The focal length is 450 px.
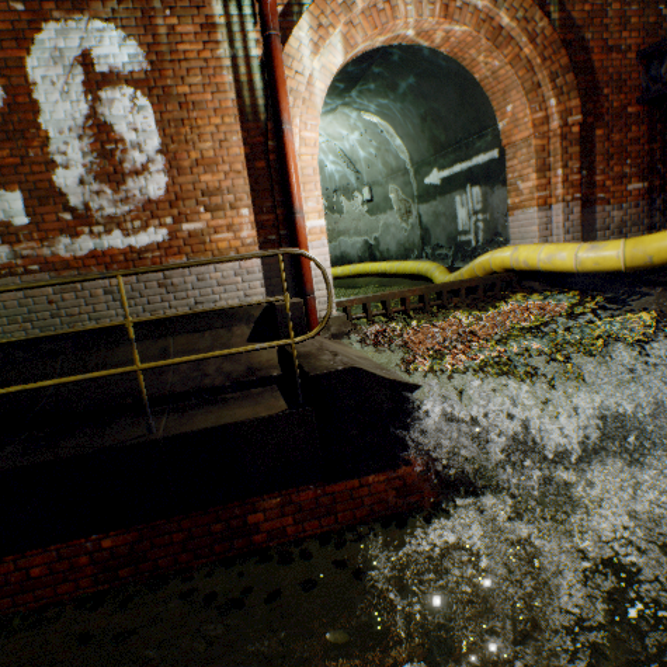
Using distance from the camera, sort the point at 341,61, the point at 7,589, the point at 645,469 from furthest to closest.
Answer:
the point at 341,61 → the point at 645,469 → the point at 7,589

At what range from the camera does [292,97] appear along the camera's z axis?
545cm

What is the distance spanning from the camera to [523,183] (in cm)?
691

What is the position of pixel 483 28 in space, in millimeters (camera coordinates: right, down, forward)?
(1991, -4064, 6097)

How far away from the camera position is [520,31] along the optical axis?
609cm

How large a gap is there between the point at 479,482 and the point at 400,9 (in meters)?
5.76

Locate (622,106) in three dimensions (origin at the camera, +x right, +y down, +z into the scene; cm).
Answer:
(423, -334, 679)

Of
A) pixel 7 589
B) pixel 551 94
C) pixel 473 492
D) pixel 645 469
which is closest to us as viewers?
pixel 7 589

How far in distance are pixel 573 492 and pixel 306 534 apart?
300 centimetres

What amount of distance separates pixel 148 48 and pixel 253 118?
1365 millimetres

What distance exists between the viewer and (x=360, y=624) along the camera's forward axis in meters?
4.31

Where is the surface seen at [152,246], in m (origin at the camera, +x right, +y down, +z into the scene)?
(-2.22, -1.06, 5.40)

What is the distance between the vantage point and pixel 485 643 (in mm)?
4733

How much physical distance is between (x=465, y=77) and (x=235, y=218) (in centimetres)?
527

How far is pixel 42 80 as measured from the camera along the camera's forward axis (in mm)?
4858

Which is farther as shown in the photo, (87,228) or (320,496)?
(87,228)

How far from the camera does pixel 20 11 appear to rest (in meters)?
4.72

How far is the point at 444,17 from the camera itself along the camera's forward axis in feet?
19.5

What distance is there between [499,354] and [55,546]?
494 cm

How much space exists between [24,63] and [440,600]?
7153 millimetres

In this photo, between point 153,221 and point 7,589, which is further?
point 153,221

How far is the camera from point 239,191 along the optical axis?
5.57 m

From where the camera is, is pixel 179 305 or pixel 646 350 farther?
pixel 179 305
